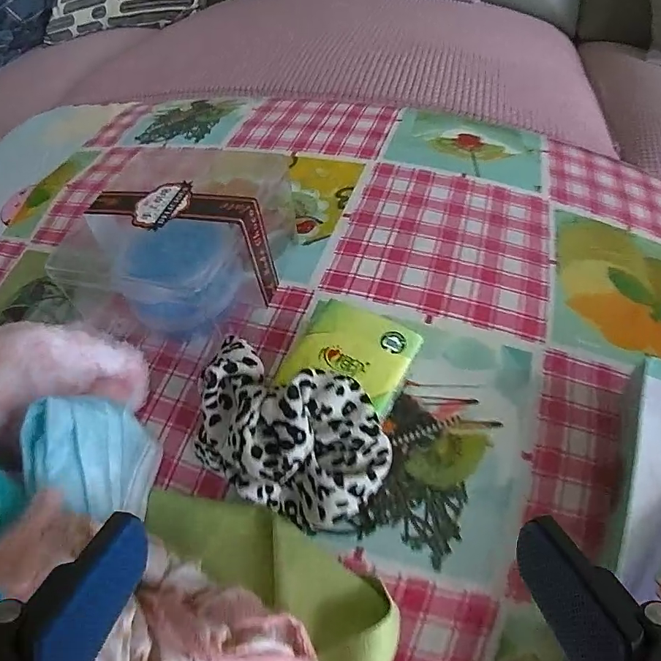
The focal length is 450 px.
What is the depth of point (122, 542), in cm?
9.0
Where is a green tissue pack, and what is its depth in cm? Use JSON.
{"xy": [357, 354], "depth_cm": 18.7}
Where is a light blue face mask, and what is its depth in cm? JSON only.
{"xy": [86, 446], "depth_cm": 14.3}
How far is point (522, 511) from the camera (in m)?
0.172
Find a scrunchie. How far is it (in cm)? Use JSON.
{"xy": [298, 432], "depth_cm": 14.3}
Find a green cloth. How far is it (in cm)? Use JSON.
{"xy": [320, 608], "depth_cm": 14.9}
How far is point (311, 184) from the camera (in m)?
0.281
